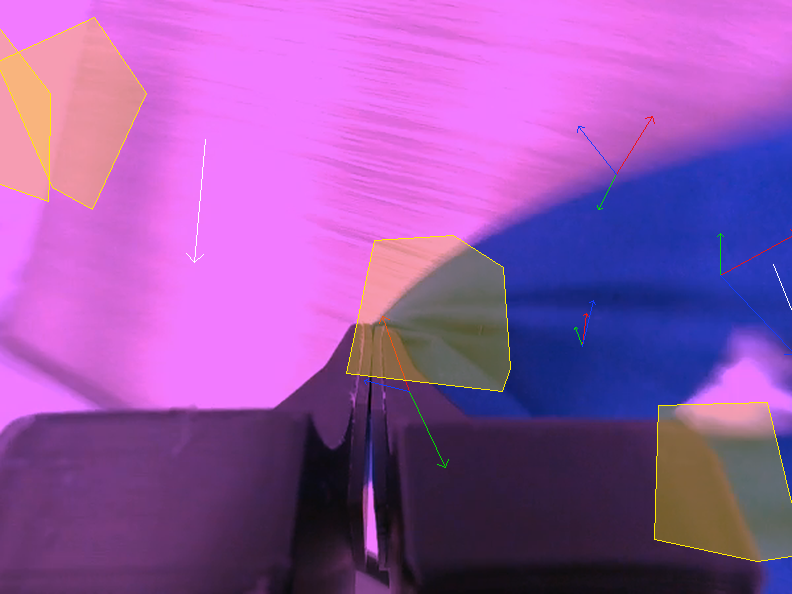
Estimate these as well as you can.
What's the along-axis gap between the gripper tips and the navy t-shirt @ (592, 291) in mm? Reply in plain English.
Ignoring sideways offset, the navy t-shirt @ (592, 291) is ahead of the fingertips along the gripper's pointing direction by 113mm.

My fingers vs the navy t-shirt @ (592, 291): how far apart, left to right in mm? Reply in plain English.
Laterally, the navy t-shirt @ (592, 291) lies away from the gripper tips by 130mm to the right.

